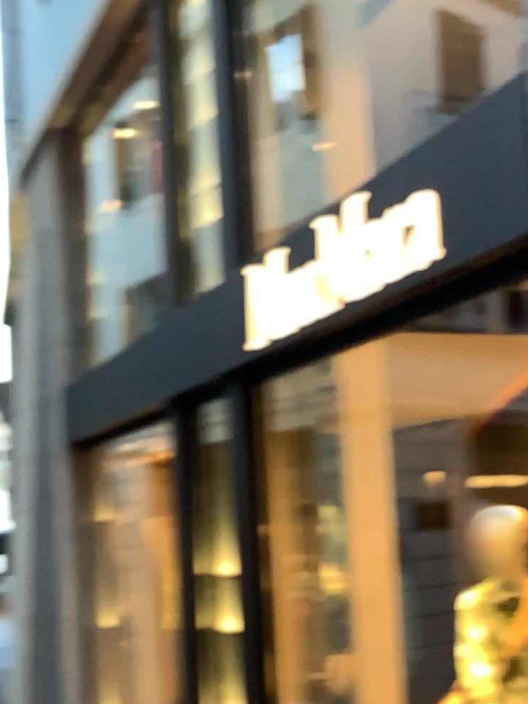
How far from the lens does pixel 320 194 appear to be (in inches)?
189

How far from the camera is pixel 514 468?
14.3ft

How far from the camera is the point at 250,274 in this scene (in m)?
4.92

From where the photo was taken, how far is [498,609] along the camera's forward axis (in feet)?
14.3

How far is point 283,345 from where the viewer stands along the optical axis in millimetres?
4549

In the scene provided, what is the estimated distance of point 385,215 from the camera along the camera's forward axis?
377 centimetres

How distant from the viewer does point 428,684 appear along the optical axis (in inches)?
183

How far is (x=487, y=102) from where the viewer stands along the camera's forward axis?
317cm
